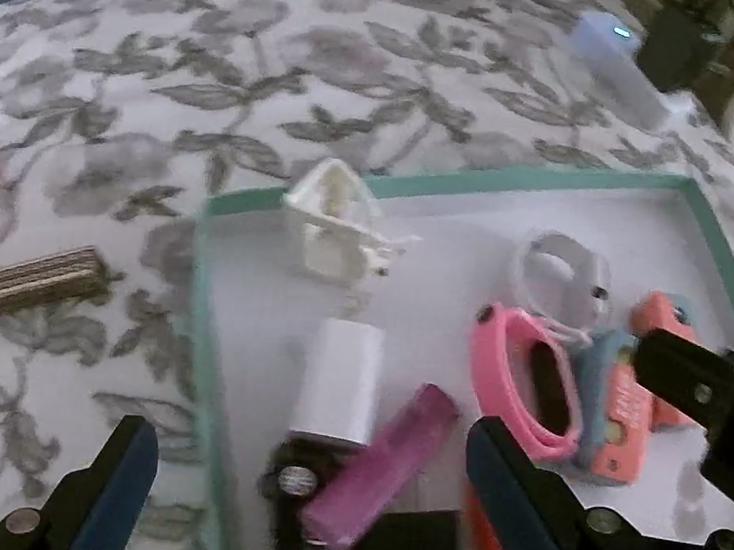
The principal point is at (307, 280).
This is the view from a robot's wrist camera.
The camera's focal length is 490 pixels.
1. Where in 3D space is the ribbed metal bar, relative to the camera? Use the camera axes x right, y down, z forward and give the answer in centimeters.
(-13.1, -0.8, 20.7)
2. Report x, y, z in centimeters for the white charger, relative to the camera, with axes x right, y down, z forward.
(1.1, 3.1, 16.4)
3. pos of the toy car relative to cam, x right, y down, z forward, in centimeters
(-0.3, 8.6, 15.3)
